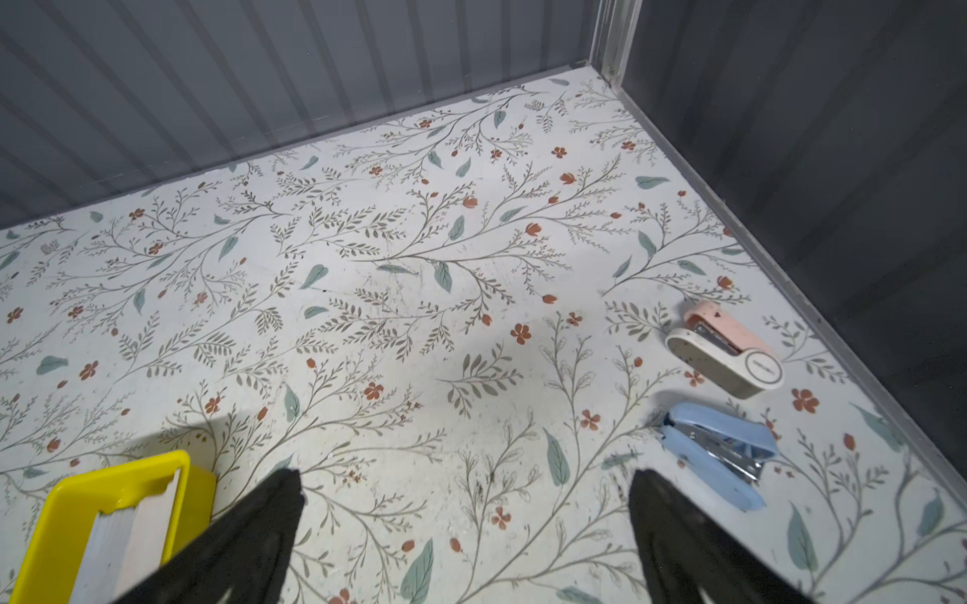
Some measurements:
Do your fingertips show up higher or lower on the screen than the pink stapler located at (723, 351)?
The fingertips are lower in the photo.
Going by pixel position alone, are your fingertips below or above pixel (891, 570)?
The fingertips appear above pixel (891, 570) in the 2D image.
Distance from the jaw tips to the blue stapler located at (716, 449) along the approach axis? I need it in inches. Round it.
3 inches from the fingertips.
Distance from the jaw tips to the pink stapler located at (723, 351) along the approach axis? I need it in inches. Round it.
5 inches from the fingertips.
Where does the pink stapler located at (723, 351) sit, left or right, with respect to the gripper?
Right, I think.
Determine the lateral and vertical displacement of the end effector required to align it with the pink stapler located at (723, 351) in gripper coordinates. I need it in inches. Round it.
The gripper should go 7 inches right and 2 inches down.
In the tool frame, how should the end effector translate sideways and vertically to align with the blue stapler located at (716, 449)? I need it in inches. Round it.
It's 6 inches right and 3 inches down.
